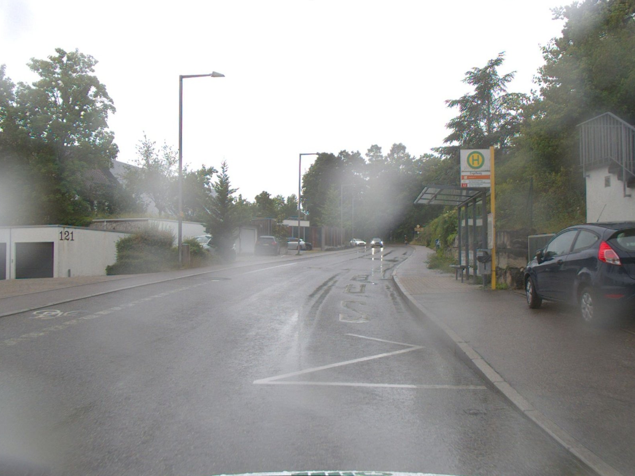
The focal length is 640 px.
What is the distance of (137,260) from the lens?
84.2 ft

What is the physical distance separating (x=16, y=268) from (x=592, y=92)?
26.0 meters

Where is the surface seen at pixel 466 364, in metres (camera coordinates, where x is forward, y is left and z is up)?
(7.88, -1.83, -1.47)

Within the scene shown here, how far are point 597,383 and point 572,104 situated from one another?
1189 centimetres

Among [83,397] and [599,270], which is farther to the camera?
[599,270]

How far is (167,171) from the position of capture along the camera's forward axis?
4678 cm

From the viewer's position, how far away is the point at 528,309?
1135 cm

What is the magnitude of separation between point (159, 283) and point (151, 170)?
2695cm

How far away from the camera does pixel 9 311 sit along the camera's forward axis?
11.8 m

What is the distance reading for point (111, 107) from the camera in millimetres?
38153

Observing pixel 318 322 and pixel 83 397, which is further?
pixel 318 322

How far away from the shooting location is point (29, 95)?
1502 inches

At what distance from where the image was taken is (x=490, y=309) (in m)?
11.7

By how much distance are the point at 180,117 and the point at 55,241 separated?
824 centimetres

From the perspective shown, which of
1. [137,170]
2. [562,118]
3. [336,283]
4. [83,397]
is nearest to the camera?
[83,397]

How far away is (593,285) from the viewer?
364 inches

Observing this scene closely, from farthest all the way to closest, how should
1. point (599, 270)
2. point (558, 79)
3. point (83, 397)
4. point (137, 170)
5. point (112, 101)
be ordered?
point (137, 170), point (112, 101), point (558, 79), point (599, 270), point (83, 397)

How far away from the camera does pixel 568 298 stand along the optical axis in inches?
392

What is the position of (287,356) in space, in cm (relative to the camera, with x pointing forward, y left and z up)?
(829, 39, -146)

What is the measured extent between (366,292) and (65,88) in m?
27.1

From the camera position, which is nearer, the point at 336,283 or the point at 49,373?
the point at 49,373

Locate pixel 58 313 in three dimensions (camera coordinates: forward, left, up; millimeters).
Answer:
(11940, 4839, -1346)

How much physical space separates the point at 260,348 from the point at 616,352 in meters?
4.45
